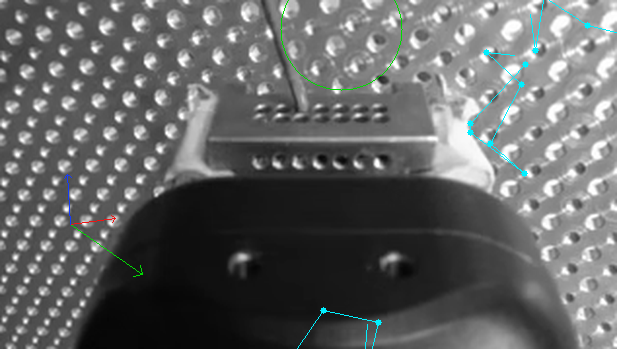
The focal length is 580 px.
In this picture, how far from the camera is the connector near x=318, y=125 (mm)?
122
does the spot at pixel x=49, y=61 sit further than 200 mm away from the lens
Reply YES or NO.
YES
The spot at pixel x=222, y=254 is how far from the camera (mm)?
79
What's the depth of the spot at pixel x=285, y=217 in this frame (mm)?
86
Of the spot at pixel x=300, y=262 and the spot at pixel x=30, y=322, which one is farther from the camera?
spot at pixel x=30, y=322
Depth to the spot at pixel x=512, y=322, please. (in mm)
72
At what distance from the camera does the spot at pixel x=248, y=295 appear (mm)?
72
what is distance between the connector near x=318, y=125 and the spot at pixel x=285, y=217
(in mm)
40
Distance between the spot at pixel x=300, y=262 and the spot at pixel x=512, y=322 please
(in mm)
28
